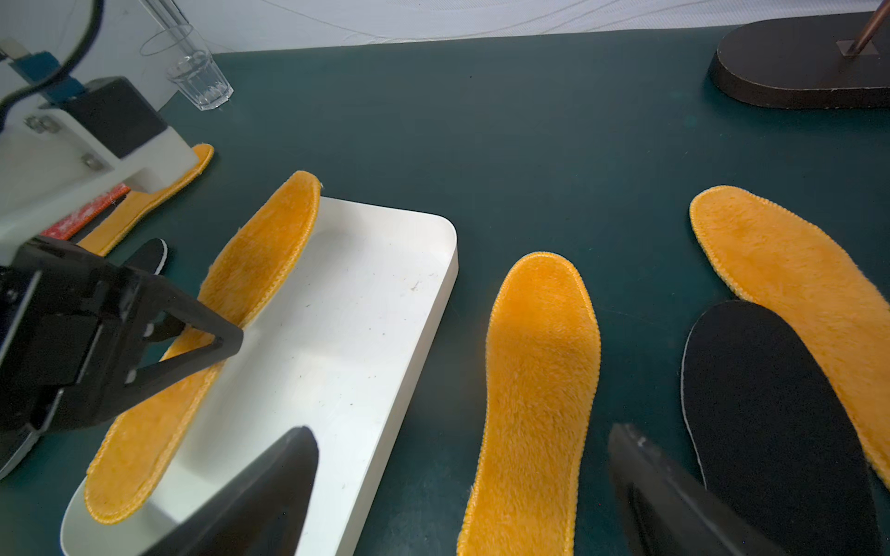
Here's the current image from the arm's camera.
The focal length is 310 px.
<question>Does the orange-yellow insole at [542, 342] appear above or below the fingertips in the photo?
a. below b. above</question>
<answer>b</answer>
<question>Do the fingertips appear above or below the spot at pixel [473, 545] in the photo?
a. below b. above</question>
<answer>b</answer>
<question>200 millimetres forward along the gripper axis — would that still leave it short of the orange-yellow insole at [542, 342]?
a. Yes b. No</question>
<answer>b</answer>
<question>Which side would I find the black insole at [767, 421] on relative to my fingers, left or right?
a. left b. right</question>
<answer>b</answer>
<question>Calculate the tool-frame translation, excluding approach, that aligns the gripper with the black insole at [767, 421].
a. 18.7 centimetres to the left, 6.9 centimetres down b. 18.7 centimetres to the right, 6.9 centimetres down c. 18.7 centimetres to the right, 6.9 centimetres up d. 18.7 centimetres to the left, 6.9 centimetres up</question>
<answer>b</answer>
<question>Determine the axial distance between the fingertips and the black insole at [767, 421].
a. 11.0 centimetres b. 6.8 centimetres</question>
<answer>b</answer>
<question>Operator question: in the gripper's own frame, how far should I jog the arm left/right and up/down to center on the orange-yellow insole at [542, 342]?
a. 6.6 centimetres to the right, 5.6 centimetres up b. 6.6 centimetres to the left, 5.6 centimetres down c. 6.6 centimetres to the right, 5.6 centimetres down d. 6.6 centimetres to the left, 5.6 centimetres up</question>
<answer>c</answer>
